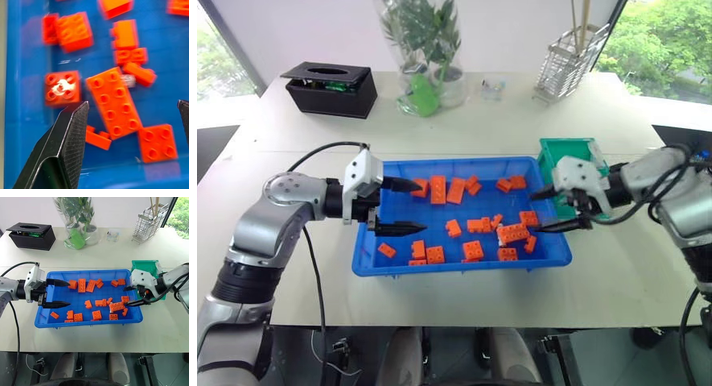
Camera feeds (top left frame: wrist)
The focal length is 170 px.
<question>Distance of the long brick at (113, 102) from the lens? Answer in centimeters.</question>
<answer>Approximately 15 centimeters</answer>
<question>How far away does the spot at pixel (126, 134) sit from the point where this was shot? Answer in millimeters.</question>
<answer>Approximately 157 millimeters</answer>
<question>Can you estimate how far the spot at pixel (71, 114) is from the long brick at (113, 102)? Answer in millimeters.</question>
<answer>Approximately 77 millimeters</answer>
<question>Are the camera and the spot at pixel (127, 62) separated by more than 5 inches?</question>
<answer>Yes</answer>
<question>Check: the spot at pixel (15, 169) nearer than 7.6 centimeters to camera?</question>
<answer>No</answer>
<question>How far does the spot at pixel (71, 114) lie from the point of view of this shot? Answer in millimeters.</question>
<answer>Approximately 76 millimeters</answer>
